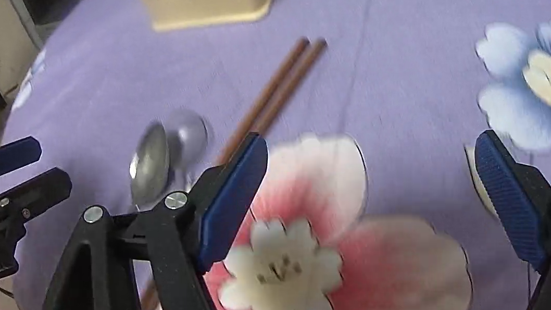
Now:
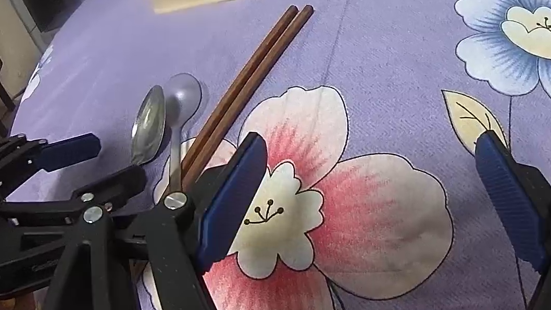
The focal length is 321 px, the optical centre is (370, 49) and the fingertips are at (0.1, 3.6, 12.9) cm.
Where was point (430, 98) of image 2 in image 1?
[452, 154]
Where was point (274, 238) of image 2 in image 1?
[292, 297]
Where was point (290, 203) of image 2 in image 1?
[308, 263]
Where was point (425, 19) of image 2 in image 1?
[444, 61]
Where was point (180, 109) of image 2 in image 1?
[183, 150]
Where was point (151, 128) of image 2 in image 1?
[153, 173]
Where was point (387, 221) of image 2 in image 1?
[407, 282]
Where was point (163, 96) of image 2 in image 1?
[164, 135]
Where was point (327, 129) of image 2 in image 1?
[345, 185]
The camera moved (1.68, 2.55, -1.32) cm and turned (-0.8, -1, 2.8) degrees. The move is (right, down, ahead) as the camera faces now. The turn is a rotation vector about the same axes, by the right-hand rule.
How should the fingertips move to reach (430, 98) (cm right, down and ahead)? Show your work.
Same point in image 1: (452, 154)
Lens distortion: too large to triangulate
Depth by eye ≈ 18.1 cm
Right of the camera = (x - centre x) · depth / focal length = (430 - 370) · 18.1 / 321 = 3.4 cm
Down from the camera = (y - centre y) · depth / focal length = (98 - 49) · 18.1 / 321 = 2.8 cm
Offset = (right, down, depth) - fingertips = (3.4, 2.8, 18.1) - (0.1, 3.6, 12.9) = (3.3, -0.8, 5.2) cm
Between the fingers? no
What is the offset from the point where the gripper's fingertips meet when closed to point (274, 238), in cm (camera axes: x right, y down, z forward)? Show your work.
Same point in image 1: (292, 297)
Lens distortion: too large to triangulate
Depth by eye ≈ 12.9 cm
Right of the camera ≈ -4.6 cm
Down from the camera ≈ 9.0 cm
Offset = (right, down, depth) - fingertips = (-4.6, 9.0, 12.9) - (0.1, 3.6, 12.9) = (-4.7, 5.4, 0.0) cm
Between the fingers? no
